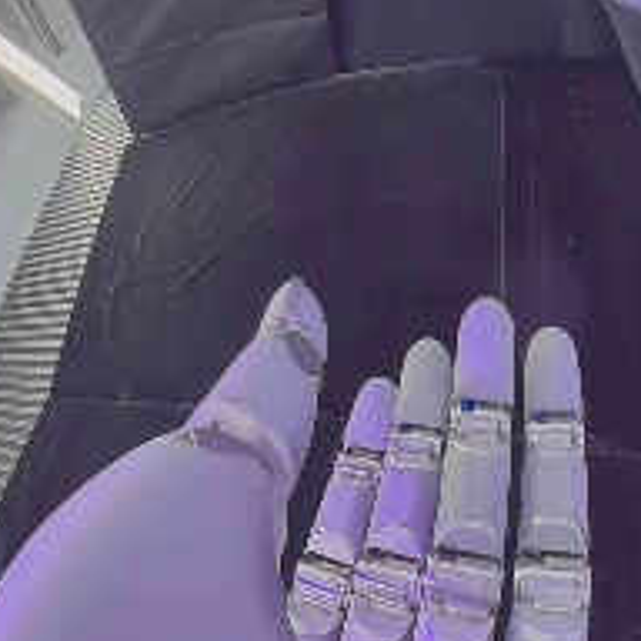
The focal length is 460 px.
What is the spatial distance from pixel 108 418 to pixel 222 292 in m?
0.35

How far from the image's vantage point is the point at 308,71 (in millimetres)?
1238

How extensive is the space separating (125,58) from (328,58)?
61.4 centimetres

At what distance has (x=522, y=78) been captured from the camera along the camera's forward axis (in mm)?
1010

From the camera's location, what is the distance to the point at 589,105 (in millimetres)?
911

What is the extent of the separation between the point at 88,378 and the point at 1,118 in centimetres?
209.4

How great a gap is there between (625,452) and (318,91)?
1.00 meters

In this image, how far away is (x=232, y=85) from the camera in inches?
51.53

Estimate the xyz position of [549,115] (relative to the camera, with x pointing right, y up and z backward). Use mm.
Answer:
(491, 369, -930)

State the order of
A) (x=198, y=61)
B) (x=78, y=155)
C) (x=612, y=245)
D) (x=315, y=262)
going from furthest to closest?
(x=78, y=155) → (x=198, y=61) → (x=315, y=262) → (x=612, y=245)

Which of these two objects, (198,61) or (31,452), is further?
(198,61)

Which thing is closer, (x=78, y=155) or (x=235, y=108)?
(x=235, y=108)

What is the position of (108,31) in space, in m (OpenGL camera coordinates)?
(-0.581, 0.726, -1.211)

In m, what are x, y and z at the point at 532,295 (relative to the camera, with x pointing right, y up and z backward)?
(0.356, 0.047, -0.749)

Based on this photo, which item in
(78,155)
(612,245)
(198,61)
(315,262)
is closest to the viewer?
(612,245)

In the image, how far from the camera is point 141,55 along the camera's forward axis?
50.01 inches

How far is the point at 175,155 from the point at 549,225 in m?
1.04

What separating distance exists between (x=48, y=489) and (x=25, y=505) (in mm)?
83

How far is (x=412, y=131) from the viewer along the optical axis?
1.03 meters

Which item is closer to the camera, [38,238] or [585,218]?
[585,218]

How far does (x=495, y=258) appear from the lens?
2.644ft

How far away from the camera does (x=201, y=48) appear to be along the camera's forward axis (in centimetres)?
123.3

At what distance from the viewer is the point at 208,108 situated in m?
1.38
